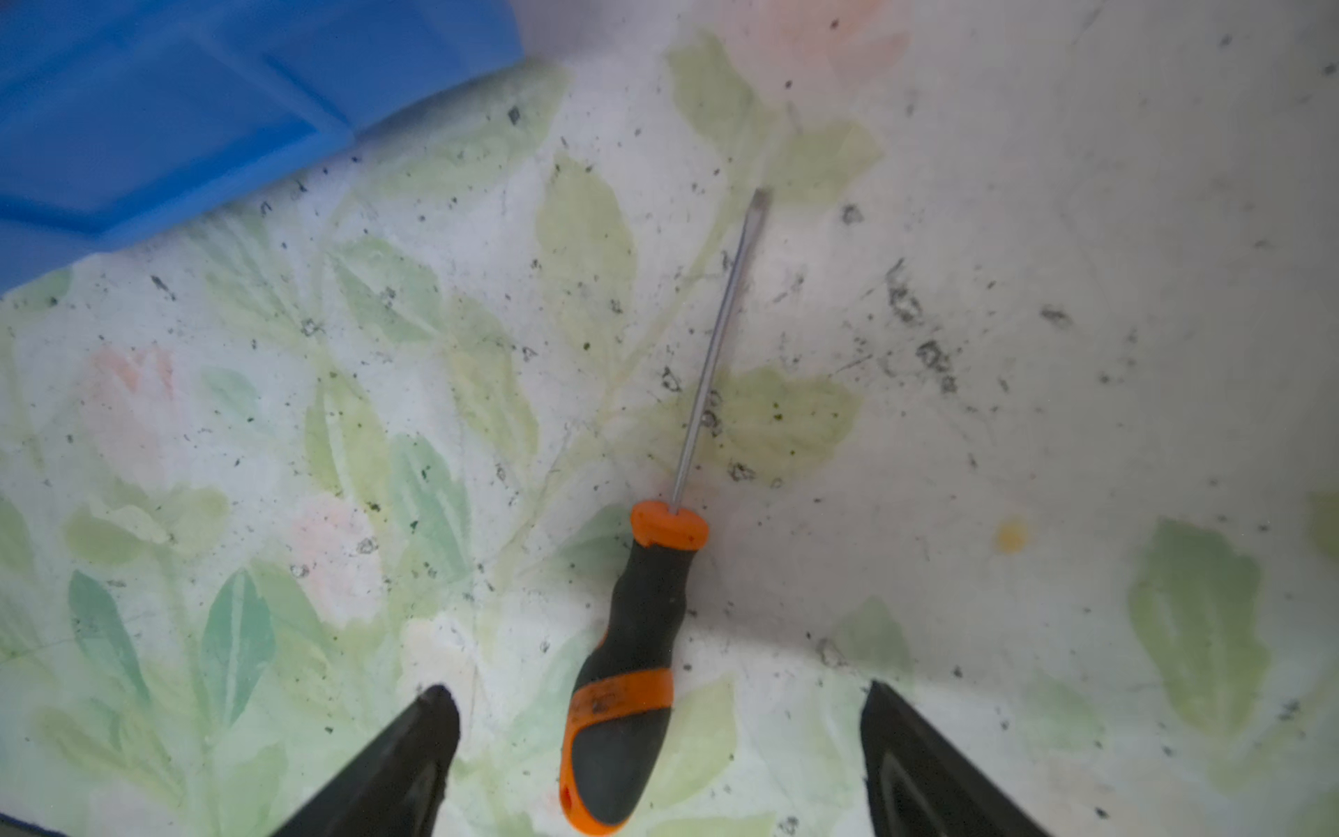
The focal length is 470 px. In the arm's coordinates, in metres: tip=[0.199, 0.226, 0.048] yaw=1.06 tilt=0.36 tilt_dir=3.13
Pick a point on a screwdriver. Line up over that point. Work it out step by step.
Screwdriver: at (621, 704)
Going straight down, the gripper lands at: (666, 649)
Offset right in the picture ~ -0.009 m
Offset up in the picture ~ -0.010 m
Picture right, in the arm's axes = (cos(yaw), sin(yaw)) = (cos(1.06), sin(1.06)) = (0.489, 0.872)
Picture up, in the arm's axes = (-sin(yaw), cos(yaw)) = (-0.872, 0.489)
Move = offset right * picture right + offset up * picture up = -0.009 * (0.489, 0.872) + (-0.010) * (-0.872, 0.489) = (0.004, -0.013) m
New position = tip + move = (0.199, 0.226) + (0.004, -0.013) = (0.203, 0.213) m
Length of the move = sqrt(0.004**2 + (-0.013)**2) = 0.014 m
Lined up before moving (within 0.02 m)? 0.014 < 0.02, so yes
